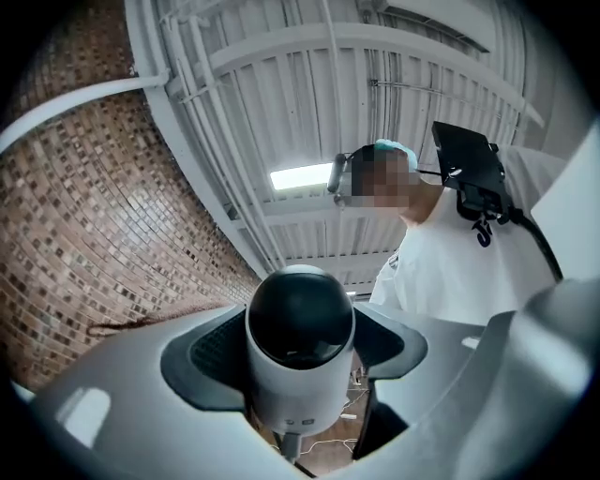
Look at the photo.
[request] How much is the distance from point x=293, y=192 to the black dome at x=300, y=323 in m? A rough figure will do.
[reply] 2.0
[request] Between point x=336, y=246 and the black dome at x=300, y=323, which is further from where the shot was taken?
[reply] point x=336, y=246
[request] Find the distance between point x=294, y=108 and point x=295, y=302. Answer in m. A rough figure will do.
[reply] 1.8
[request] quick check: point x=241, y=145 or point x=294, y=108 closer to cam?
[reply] point x=294, y=108
